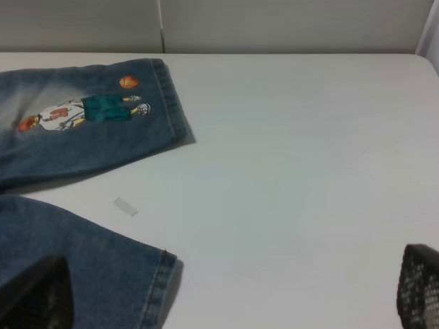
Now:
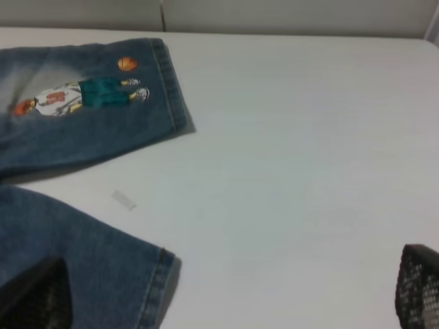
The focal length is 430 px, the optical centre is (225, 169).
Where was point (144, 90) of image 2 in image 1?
[145, 106]
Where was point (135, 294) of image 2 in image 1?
[137, 296]
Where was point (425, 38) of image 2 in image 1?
[417, 53]
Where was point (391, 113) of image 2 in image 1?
[387, 121]
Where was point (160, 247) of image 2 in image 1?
[162, 250]
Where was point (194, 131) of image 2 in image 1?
[194, 142]
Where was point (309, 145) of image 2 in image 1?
[307, 152]
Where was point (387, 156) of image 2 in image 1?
[384, 161]
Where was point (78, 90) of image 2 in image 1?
[81, 106]
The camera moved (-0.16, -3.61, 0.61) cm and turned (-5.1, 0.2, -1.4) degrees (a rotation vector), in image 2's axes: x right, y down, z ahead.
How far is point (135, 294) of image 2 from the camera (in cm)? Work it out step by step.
In image 1: (137, 296)
Lens distortion: small
With the camera's turn undone = (137, 296) rotated by (5.1, -0.2, 1.4) degrees = (135, 253)
Parallax in y = 253 − 294 = -41 px
Pixels from centre = 253 − 169 = 84 px
Depth = (focal length × move down − pixels from centre × move ahead) / parallax = (430 × (-3.61) − 84 × 0.61) / (-41) = (-1552.3 − 51.24) / (-41) = -1603.54 / (-41) = 39.1 cm
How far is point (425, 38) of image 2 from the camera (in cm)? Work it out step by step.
In image 1: (417, 53)
Lens distortion: small
With the camera's turn undone = (417, 53) rotated by (5.1, -0.2, 1.4) degrees = (424, 16)
Parallax in y = 16 − 38 = -22 px
Pixels from centre = 16 − 169 = -153 px
Depth = (focal length × move down − pixels from centre × move ahead) / parallax = (430 × (-3.61) − (-153) × 0.61) / (-22) = (-1552.3 − (-93.33)) / (-22) = -1458.97 / (-22) = 66.3 cm
